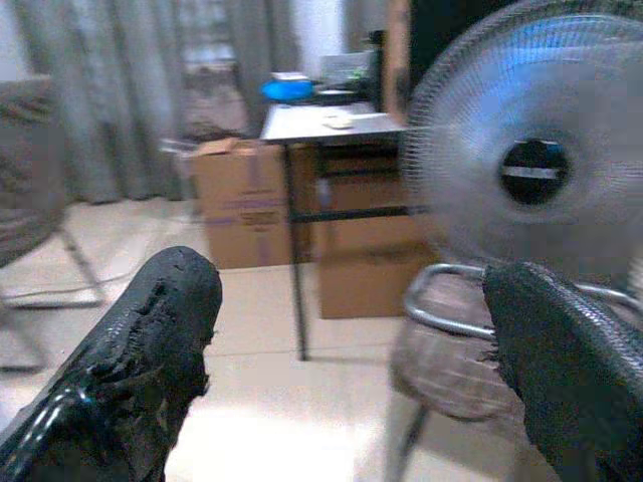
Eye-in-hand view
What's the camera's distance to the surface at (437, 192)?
0.699m
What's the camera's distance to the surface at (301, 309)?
1.170m
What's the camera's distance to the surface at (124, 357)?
0.064m
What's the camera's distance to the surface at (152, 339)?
0.068m
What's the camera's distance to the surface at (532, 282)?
0.083m
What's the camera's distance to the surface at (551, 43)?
0.576m
